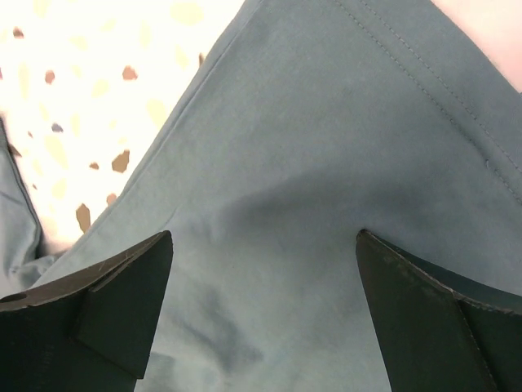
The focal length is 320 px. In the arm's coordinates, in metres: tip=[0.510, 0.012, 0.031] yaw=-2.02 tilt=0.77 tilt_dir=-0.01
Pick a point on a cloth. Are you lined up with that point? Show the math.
Cloth: pixel (383, 126)
Where the gripper would land, going straight down: (277, 230)
Error right in the image ~ 0.049 m
Error up in the image ~ 0.051 m
Image right, in the arm's axes = (cos(yaw), sin(yaw)) = (cos(-2.02), sin(-2.02)) = (-0.434, -0.901)
Image up, in the arm's axes = (-sin(yaw), cos(yaw)) = (0.901, -0.434)
Move = error right * image right + error up * image up = 0.049 * (-0.434, -0.901) + 0.051 * (0.901, -0.434) = (0.025, -0.066) m
New position = tip + move = (0.510, 0.012) + (0.025, -0.066) = (0.535, -0.054) m
Length of the move = sqrt(0.025**2 + (-0.066)**2) = 0.071 m
Lined up (within 0.02 m)? 0.071 >= 0.02, so no
